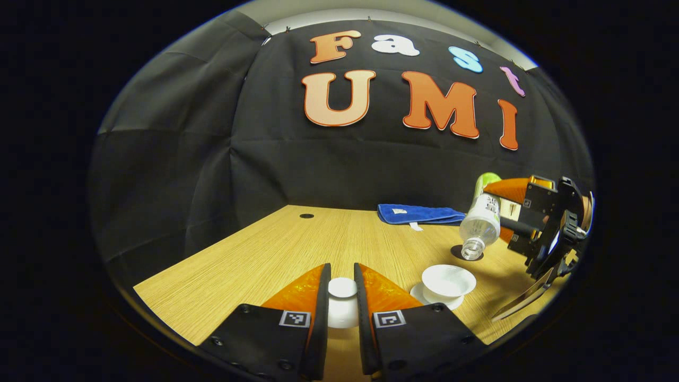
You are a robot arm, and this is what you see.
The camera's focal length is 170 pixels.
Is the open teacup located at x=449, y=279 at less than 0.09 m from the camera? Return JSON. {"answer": false}
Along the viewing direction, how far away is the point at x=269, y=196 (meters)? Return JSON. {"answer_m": 0.719}
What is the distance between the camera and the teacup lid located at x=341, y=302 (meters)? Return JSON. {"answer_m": 0.090}
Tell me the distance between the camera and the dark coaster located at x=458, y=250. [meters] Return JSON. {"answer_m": 0.352}
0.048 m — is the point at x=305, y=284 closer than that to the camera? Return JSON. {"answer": false}
